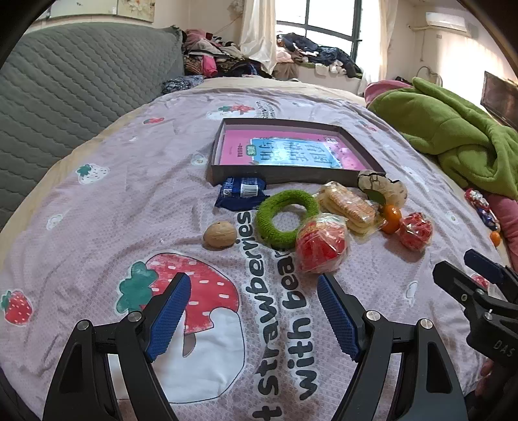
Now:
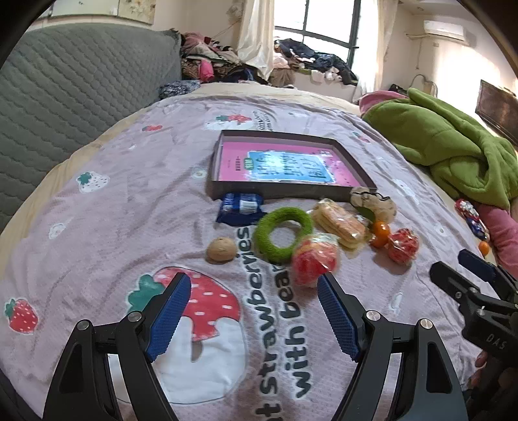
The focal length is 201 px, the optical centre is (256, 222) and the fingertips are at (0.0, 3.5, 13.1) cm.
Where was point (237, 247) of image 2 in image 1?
[237, 232]
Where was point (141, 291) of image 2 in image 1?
[133, 279]
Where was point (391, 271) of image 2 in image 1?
[405, 258]
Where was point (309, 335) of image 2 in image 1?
[316, 328]
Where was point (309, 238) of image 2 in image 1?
[315, 219]
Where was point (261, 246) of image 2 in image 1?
[263, 230]
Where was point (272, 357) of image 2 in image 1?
[273, 352]
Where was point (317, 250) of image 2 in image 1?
[324, 231]
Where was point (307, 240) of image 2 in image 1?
[313, 221]
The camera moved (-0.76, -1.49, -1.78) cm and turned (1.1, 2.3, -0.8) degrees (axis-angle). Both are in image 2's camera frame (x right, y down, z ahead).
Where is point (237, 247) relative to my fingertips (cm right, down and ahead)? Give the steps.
Match in image 1: (237, 232)
Lens distortion: small
Corrected for the turn = (237, 232) rotated by (-1.1, -2.3, 0.8) degrees = (229, 236)
Disparity in y = 236 - 247 = -11 px
Pixels from centre = 236 - 222 = 14 px
Depth = (focal length * move down - pixels from centre * move ahead) / disparity = (201 * (-1.49) - 14 * (-1.78)) / (-11) = (-299.49 - (-24.92)) / (-11) = -274.57 / (-11) = 25.0 cm
Right of the camera = (x - centre x) * depth / focal length = (237 - 256) * 25.0 / 201 = -2.4 cm
Down from the camera = (y - centre y) * depth / focal length = (247 - 222) * 25.0 / 201 = 3.1 cm
Offset = (right, down, depth) - fingertips = (-2.4, 3.1, 25.0) - (0.0, 3.5, 13.1) = (-2.4, -0.4, 11.9) cm
Would closing now pinch that exact spot? no
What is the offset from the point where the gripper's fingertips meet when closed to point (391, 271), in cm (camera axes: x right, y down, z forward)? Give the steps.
Match in image 1: (405, 258)
Lens distortion: too large to triangulate
Estimated depth ≈ 21.7 cm
Right of the camera ≈ 18.2 cm
Down from the camera ≈ 6.6 cm
Offset = (right, down, depth) - fingertips = (18.2, 6.6, 21.7) - (0.0, 3.5, 13.1) = (18.2, 3.1, 8.6) cm
Would closing now pinch that exact spot? no
